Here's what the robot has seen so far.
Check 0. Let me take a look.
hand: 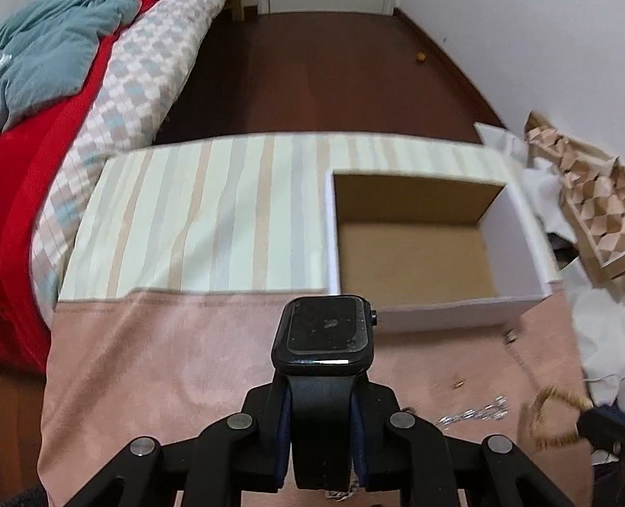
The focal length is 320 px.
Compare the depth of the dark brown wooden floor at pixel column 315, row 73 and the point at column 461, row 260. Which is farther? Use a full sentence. When the dark brown wooden floor at pixel column 315, row 73 and the point at column 461, row 260 are compared by camera distance, the farther is the dark brown wooden floor at pixel column 315, row 73.
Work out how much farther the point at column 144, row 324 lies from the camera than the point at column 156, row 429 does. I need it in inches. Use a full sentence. The difference in camera distance, the point at column 144, row 324 minus the point at column 156, row 429, is 1.5 inches.
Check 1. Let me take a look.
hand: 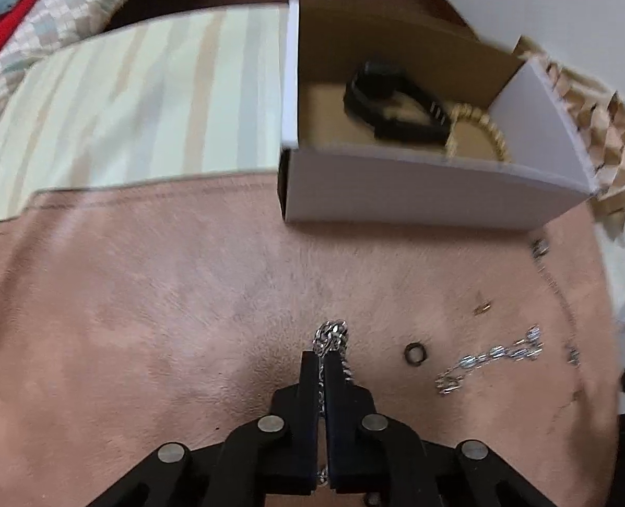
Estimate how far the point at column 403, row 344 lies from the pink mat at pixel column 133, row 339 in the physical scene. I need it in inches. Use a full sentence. The pink mat at pixel column 133, row 339 and the point at column 403, row 344 sit about 5.8 inches from each other.
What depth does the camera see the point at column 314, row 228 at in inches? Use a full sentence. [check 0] The point at column 314, row 228 is at a depth of 12.4 inches.
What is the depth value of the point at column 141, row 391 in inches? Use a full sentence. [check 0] The distance between the camera and the point at column 141, row 391 comes out to 9.1 inches.
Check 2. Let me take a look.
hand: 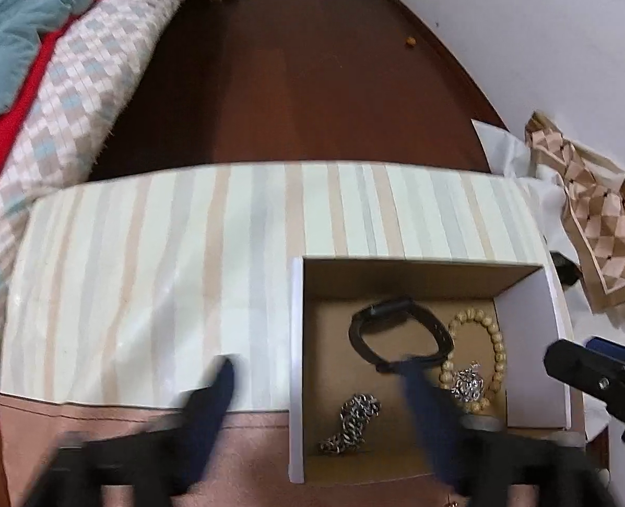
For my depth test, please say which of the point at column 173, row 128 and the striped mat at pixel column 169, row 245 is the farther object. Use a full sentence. Between the point at column 173, row 128 and the striped mat at pixel column 169, row 245, the one lying at greater depth is the point at column 173, row 128.
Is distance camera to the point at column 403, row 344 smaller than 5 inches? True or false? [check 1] False
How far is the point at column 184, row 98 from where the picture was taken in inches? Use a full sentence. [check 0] Looking through the camera, the point at column 184, row 98 is about 46.4 inches away.
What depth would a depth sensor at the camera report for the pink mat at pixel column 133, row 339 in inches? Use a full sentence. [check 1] Relative to the camera, the pink mat at pixel column 133, row 339 sits at a depth of 5.9 inches.
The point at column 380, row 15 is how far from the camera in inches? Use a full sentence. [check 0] Seen from the camera, the point at column 380, row 15 lies at a depth of 70.5 inches.
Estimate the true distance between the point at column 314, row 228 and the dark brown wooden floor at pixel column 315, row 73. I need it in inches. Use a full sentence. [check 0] The segment joining the point at column 314, row 228 and the dark brown wooden floor at pixel column 315, row 73 has a length of 48.8 inches.
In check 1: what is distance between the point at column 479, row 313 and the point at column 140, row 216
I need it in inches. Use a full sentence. Taking depth into account, the point at column 479, row 313 and the point at column 140, row 216 are 8.4 inches apart.
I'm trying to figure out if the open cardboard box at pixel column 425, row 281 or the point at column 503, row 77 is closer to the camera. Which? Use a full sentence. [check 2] Of the open cardboard box at pixel column 425, row 281 and the point at column 503, row 77, nearest the camera position is the open cardboard box at pixel column 425, row 281.
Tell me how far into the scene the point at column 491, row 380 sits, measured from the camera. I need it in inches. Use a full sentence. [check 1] The range from the camera to the point at column 491, row 380 is 6.4 inches.
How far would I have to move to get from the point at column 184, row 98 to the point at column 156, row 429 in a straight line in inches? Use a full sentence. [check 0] As the crow flies, the point at column 184, row 98 to the point at column 156, row 429 is 52.3 inches.
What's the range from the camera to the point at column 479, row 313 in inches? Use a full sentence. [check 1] The distance between the camera and the point at column 479, row 313 comes out to 6.9 inches.
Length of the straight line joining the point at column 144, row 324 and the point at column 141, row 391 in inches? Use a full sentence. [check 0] The Euclidean distance from the point at column 144, row 324 to the point at column 141, row 391 measures 2.4 inches.
